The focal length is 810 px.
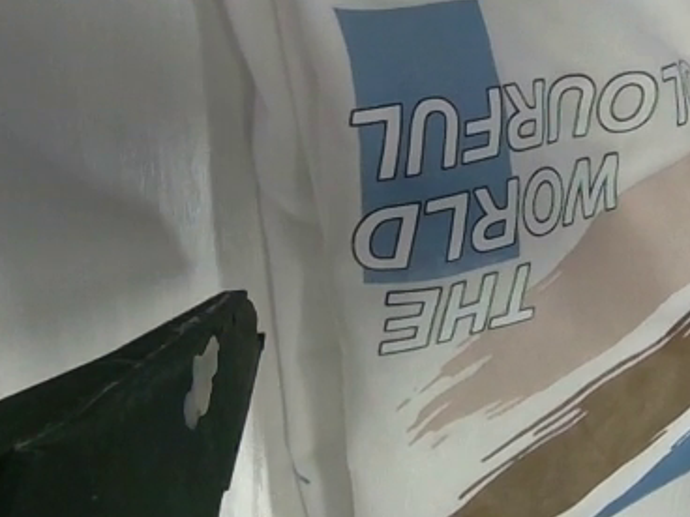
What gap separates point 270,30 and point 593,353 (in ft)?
0.367

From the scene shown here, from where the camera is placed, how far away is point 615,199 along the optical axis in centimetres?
18.9

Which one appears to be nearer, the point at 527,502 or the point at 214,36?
the point at 214,36

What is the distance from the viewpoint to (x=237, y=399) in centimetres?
14.7

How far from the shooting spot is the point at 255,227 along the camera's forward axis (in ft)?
0.558

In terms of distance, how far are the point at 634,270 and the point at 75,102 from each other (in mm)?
133

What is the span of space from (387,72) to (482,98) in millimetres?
22

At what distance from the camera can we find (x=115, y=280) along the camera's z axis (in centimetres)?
16.1

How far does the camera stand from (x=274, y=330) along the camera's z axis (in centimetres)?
18.4

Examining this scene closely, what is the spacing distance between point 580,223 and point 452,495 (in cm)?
7.1

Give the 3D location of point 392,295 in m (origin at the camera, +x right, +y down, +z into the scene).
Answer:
(0.010, 0.007, 0.167)

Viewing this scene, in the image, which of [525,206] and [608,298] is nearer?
[525,206]

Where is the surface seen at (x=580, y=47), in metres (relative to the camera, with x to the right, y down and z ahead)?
(0.052, -0.047, 0.171)

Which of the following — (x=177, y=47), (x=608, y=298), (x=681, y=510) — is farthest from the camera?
(x=681, y=510)

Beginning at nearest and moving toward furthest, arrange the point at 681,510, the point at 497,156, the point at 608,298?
the point at 497,156 → the point at 608,298 → the point at 681,510

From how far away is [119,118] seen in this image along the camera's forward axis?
148mm

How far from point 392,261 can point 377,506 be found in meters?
0.057

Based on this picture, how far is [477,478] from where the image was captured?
0.636 feet

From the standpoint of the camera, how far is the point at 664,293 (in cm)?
20.5

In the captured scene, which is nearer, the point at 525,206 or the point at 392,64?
the point at 392,64

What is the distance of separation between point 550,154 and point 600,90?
20 mm

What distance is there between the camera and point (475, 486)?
0.194 m

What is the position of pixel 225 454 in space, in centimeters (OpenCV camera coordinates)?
(-1.9, 3.2, 14.1)
